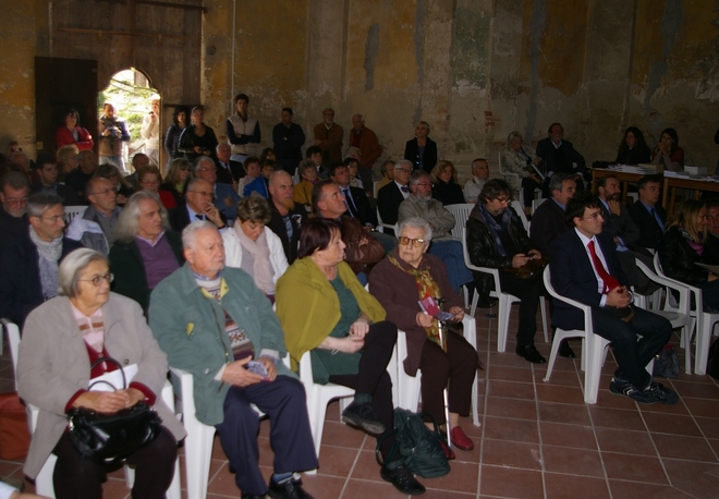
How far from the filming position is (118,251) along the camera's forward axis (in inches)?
160

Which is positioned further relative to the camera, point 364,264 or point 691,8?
point 691,8

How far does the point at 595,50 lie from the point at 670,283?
6.30 meters

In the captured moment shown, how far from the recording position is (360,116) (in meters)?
10.7

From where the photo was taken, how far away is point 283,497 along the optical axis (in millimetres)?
3324

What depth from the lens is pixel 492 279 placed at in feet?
17.8

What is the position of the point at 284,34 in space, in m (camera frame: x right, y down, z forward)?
(-1.11, -3.22, 11.22)

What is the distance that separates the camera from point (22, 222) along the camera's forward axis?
15.7 ft

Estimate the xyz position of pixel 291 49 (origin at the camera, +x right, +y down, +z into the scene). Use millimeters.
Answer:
(-1026, -3017, 11321)

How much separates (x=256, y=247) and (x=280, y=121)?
23.2 feet

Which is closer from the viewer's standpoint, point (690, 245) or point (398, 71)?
point (690, 245)

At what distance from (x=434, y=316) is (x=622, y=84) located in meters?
7.76

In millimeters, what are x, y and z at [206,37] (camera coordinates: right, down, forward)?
(-2173, -3011, 10687)

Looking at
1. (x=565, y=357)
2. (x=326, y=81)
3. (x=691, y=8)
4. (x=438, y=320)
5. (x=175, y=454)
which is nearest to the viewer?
(x=175, y=454)

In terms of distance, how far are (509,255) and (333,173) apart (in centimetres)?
202

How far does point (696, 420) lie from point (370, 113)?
773 cm

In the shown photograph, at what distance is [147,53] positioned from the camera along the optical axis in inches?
408

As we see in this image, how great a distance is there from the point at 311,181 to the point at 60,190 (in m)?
2.17

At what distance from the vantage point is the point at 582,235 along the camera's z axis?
4.74 m

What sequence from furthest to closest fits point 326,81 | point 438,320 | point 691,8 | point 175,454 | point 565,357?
point 326,81, point 691,8, point 565,357, point 438,320, point 175,454

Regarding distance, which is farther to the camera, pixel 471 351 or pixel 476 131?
pixel 476 131

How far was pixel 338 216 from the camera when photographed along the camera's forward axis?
5076mm

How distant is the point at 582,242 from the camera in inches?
186
